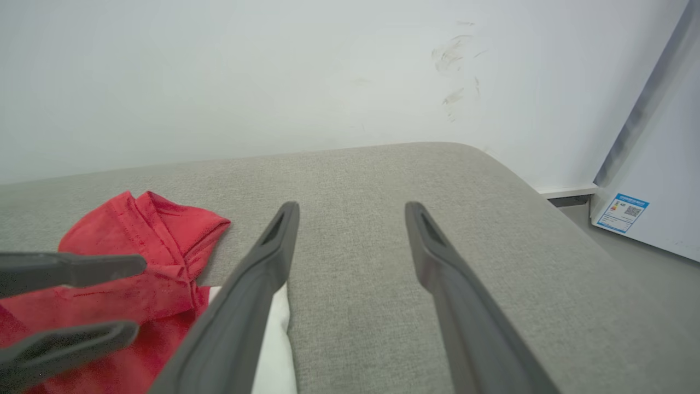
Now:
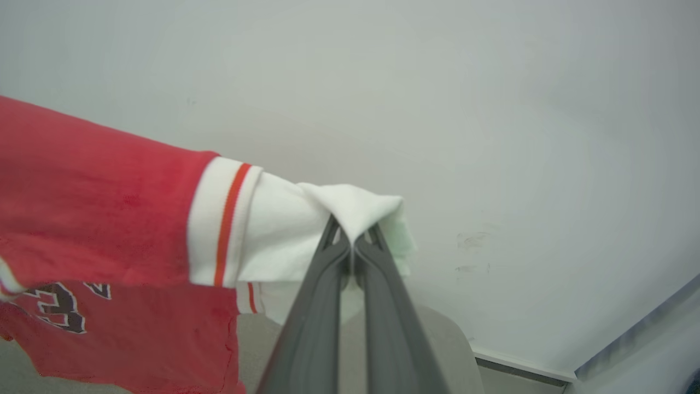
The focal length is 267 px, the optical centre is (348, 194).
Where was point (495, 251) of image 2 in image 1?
[478, 59]
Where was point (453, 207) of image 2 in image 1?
[414, 14]
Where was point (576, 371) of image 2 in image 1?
[594, 180]
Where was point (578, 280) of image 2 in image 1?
[572, 65]
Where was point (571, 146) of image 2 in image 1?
out of view
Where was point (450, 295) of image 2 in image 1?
[447, 140]
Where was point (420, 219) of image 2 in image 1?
[384, 48]
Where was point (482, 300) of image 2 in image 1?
[481, 131]
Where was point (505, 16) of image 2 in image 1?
out of view
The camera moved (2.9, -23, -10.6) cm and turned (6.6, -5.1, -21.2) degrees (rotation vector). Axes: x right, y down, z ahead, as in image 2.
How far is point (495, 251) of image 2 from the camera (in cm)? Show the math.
Match in image 1: (478, 59)
Lens distortion: small
With the camera's turn undone = (478, 59) rotated by (-6.6, 5.1, 21.2) degrees = (538, 149)
Disparity in y = 149 - 251 = -102 px
Pixels from centre = 149 - 194 = -45 px
Depth = (focal length * move down - pixels from centre * move ahead) / disparity = (267 * (-23) - (-45) * (-10.6)) / (-102) = (-6141 - 477) / (-102) = -6618 / (-102) = 64.9 cm
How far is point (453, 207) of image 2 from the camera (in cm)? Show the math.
Match in image 1: (414, 14)
Lens distortion: small
With the camera's turn undone = (414, 14) rotated by (-6.6, 5.1, 21.2) degrees = (489, 88)
Disparity in y = 88 - 207 = -119 px
Pixels from centre = 88 - 194 = -106 px
Depth = (focal length * move down - pixels from centre * move ahead) / disparity = (267 * (-23) - (-106) * (-10.6)) / (-119) = (-6141 - 1123.6) / (-119) = -7264.6 / (-119) = 61.0 cm
